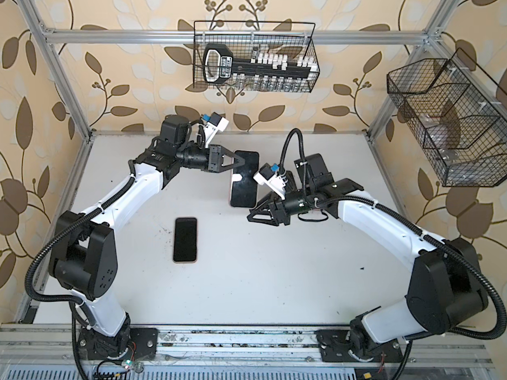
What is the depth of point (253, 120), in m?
1.220
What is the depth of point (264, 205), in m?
0.726
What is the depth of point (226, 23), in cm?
91.6
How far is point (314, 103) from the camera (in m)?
1.146
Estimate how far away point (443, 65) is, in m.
0.835
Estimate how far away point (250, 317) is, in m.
0.799
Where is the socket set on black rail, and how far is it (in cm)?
(257, 72), 87.8 cm
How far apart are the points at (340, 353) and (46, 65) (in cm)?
119.8
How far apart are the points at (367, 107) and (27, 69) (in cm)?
118.7
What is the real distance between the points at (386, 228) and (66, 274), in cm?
53.7
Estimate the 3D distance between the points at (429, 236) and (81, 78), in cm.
108.7
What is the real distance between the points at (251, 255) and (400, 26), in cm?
83.5
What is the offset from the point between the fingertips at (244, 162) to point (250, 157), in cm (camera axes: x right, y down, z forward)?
1.6, -1.3, 0.6
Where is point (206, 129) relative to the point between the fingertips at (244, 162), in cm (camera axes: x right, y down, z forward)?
-9.6, -8.2, -1.4
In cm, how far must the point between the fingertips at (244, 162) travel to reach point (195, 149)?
13.1
